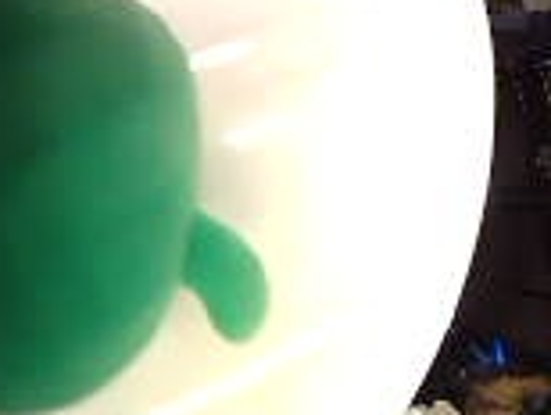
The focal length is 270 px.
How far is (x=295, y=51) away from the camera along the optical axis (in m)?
0.114

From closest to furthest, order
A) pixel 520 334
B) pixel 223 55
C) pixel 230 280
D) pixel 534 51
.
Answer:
1. pixel 230 280
2. pixel 223 55
3. pixel 534 51
4. pixel 520 334

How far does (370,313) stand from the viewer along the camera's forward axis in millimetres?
120

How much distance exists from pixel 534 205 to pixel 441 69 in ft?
4.730

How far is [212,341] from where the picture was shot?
0.364ft

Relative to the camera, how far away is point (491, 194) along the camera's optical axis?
1025 millimetres

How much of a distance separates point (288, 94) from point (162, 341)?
0.119m

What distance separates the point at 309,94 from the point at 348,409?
0.530 feet

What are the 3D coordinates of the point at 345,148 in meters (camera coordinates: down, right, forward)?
(-0.027, 0.031, 0.118)

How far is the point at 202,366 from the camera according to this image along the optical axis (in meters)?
0.110

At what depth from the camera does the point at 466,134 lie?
127 mm

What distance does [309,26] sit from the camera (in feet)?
0.375

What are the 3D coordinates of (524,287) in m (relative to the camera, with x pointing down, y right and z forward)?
(0.498, 1.409, 1.068)

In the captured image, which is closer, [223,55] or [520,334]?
[223,55]

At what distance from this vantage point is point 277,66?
0.113 meters

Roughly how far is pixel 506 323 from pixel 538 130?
1255mm

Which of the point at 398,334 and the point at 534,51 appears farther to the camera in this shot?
the point at 534,51

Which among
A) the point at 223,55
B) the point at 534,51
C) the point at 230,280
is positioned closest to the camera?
the point at 230,280

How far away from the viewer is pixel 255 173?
113 mm

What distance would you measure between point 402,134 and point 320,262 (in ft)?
0.250

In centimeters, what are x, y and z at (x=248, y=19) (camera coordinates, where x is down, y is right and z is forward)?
(-8.6, -1.7, 11.1)

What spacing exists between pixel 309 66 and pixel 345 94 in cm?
2.2

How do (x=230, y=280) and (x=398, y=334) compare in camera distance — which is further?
(x=398, y=334)
